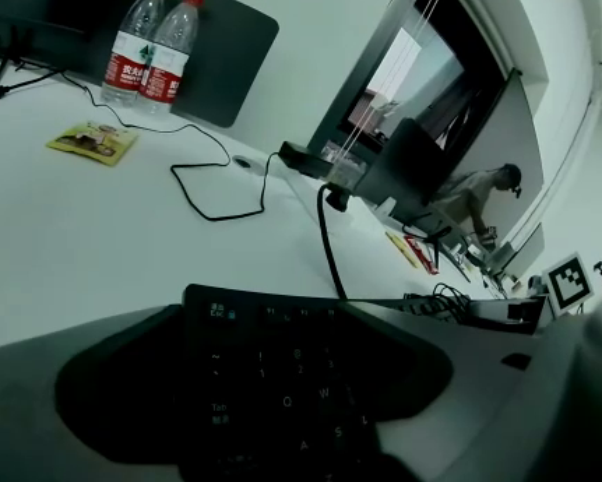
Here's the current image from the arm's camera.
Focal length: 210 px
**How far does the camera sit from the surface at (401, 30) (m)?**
It's about 0.578m away.

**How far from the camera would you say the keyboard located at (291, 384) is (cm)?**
The camera is 9.4cm from the keyboard located at (291, 384).

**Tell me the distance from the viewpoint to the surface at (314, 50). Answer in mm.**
Depth: 448mm.

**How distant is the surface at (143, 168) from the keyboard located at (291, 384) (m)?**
Straight line: 0.225m.

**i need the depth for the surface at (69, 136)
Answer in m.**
0.118m, roughly.

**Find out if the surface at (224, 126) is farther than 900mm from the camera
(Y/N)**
N

